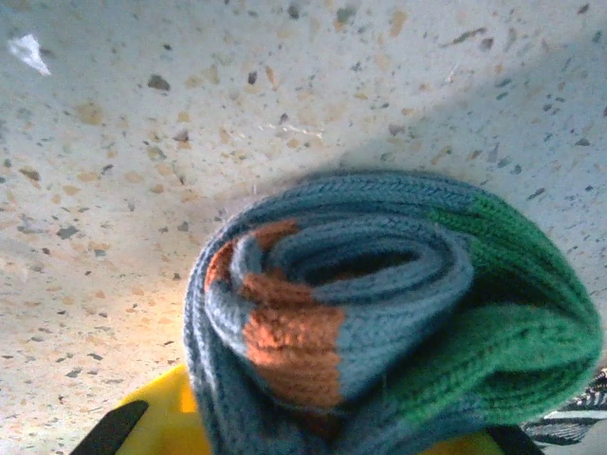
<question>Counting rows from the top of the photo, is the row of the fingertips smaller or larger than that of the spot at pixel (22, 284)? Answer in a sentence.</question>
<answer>The row number is larger for the fingertips.</answer>
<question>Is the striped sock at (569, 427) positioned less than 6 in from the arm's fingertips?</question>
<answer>no</answer>
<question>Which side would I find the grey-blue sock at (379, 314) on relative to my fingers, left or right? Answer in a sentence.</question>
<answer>For alignment with the grey-blue sock at (379, 314), the direction of travel is right.</answer>
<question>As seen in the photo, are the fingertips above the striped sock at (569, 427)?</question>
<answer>Yes.</answer>
